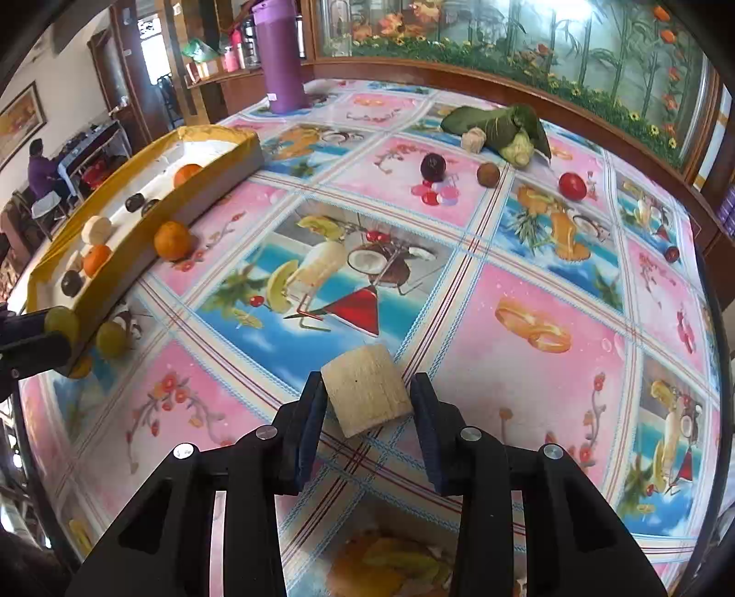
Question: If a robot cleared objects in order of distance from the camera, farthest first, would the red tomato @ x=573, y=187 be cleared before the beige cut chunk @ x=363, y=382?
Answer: Yes

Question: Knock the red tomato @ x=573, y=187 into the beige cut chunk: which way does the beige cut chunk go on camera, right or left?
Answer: Left

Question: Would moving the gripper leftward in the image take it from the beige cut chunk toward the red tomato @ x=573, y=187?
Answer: No

